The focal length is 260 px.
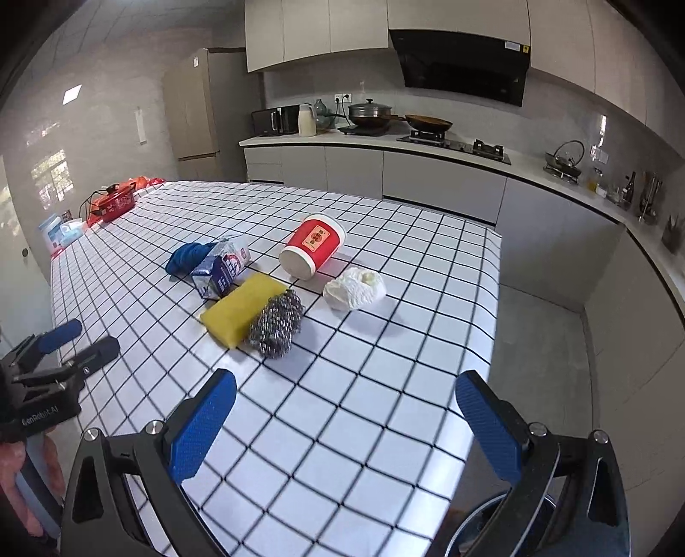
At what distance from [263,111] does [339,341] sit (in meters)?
2.270

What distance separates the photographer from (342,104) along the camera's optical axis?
5.929ft

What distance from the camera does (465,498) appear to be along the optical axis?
718 millimetres

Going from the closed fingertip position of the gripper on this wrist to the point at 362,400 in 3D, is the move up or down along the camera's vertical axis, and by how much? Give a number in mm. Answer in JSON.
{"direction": "down", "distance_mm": 58}

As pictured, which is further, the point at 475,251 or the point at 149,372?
the point at 475,251

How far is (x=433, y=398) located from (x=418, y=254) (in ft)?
0.775

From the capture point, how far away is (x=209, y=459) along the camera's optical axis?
6.93 inches

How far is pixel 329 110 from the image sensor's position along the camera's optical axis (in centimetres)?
186.9

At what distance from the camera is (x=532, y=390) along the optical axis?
102.0 cm

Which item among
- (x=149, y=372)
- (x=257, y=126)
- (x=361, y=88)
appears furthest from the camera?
(x=257, y=126)

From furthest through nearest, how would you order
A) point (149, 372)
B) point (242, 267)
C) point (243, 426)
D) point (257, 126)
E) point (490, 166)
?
1. point (257, 126)
2. point (490, 166)
3. point (242, 267)
4. point (149, 372)
5. point (243, 426)

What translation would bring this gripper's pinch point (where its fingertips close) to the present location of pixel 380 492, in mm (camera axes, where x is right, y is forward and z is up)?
(26, 31, -116)

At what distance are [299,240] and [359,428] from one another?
235 mm

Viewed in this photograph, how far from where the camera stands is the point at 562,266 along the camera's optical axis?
1252 millimetres

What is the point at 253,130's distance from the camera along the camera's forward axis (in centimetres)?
207.2

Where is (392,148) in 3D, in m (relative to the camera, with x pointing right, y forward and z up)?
(0.294, 1.425, 0.904)

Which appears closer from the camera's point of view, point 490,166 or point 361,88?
point 490,166

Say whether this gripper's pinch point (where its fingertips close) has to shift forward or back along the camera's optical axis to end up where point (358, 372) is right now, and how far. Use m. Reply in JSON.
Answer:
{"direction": "forward", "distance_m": 0.117}

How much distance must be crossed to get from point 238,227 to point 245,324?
0.299 metres

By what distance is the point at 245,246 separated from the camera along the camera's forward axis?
37.0cm

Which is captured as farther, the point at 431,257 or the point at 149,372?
the point at 431,257

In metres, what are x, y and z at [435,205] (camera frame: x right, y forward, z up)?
(0.564, 1.508, 0.559)

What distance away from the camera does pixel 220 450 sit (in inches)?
7.25

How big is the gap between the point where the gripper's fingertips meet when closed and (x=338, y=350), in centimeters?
13.9

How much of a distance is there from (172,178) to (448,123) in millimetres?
2734

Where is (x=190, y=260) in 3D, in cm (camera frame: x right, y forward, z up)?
(-24.1, 35.9, 5.5)

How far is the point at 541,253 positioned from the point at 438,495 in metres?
1.683
